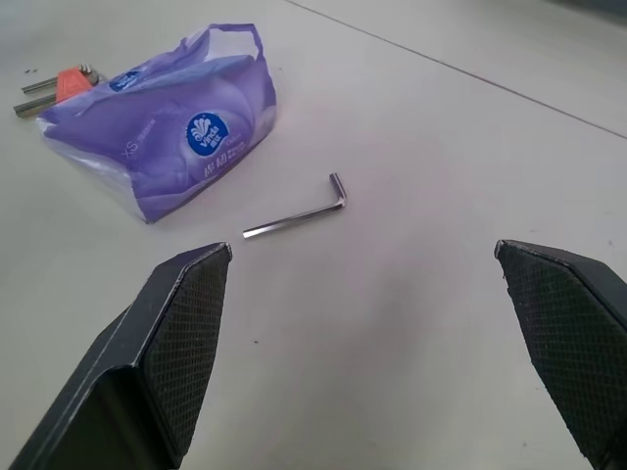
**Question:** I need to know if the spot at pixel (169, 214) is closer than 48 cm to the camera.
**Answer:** yes

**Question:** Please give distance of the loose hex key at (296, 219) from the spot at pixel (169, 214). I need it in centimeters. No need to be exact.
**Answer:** About 8 cm apart.

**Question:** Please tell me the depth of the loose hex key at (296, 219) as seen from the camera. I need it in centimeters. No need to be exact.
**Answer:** Close to 23 cm.

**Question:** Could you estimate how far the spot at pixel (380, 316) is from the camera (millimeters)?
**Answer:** About 179 mm from the camera.

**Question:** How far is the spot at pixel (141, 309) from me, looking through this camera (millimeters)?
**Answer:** Looks like 67 mm.

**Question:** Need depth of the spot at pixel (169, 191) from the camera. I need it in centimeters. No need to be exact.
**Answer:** About 23 cm.

